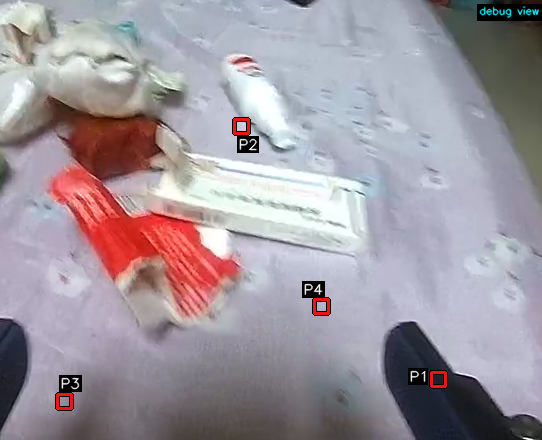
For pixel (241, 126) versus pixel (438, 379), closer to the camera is pixel (438, 379).
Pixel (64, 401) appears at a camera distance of 16.6 cm.
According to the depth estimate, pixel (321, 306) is 22.3 cm from the camera.
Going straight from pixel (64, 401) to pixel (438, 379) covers 14.2 cm.
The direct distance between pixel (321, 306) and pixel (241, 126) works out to 16.6 cm.
